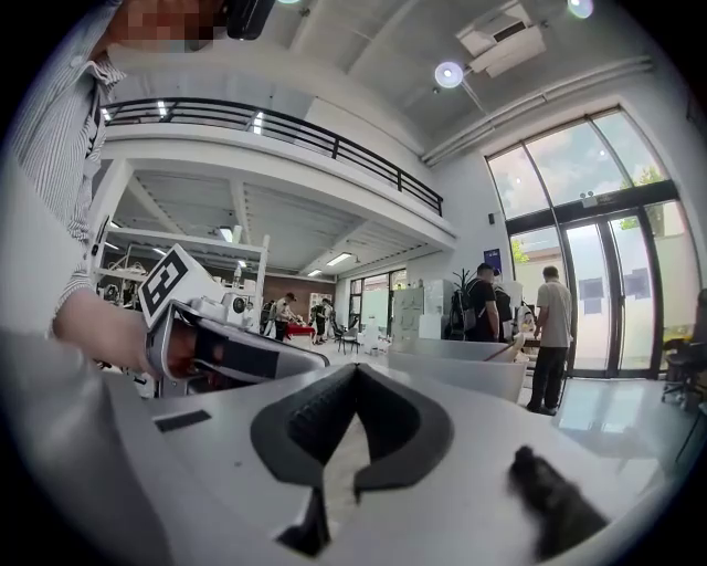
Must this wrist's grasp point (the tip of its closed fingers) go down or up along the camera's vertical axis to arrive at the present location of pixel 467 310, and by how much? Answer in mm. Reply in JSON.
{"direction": "down", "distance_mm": 215}

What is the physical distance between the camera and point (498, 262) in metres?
2.418

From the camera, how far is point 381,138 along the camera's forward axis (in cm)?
300.9

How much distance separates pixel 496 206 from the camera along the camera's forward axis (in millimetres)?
2476

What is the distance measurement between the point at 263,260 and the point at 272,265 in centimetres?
448.4

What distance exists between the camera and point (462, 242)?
307.4 centimetres

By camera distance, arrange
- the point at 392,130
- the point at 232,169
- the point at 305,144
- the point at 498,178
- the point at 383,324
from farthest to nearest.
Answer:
the point at 383,324, the point at 392,130, the point at 498,178, the point at 305,144, the point at 232,169

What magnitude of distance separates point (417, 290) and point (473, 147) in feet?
12.113

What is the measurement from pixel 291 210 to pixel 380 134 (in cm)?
269.5

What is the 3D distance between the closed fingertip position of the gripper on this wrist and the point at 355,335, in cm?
529.9

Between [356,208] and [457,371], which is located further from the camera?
[356,208]

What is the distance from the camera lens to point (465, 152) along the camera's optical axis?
296.8 cm

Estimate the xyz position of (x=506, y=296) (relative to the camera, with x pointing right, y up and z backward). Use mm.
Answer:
(2348, -204, -2107)

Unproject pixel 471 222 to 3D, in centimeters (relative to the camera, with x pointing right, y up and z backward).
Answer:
(233.7, 124.7, -292.4)

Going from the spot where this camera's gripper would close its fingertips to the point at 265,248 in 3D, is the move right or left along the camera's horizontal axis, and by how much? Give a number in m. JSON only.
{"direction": "left", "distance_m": 0.887}

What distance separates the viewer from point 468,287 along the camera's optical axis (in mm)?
1630

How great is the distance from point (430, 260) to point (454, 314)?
2230 millimetres

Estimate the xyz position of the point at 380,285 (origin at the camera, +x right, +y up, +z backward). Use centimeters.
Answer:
(77.3, -6.5, -535.9)

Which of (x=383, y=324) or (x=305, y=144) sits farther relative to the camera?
(x=383, y=324)

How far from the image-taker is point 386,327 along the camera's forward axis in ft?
16.388

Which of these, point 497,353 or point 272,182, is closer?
point 497,353

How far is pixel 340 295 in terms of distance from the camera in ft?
18.491

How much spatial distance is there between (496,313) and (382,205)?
1963mm

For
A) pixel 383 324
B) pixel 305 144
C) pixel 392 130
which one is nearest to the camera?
pixel 305 144

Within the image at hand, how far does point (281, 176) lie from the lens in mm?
1568

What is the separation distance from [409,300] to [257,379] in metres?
3.755

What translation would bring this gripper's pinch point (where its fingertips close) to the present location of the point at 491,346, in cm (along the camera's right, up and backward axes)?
(45.6, -15.7, -34.6)
